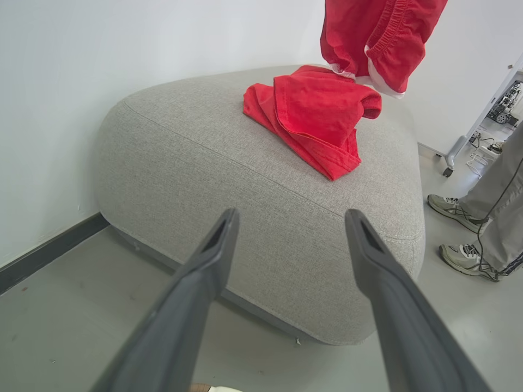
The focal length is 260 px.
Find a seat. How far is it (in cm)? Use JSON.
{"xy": [269, 179], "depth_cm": 36.7}
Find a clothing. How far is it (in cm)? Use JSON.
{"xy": [313, 114], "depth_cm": 39.0}
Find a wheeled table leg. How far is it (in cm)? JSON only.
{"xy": [459, 147], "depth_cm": 201.1}
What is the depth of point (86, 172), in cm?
48.0
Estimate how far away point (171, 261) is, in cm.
47.5
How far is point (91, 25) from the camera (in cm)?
36.6
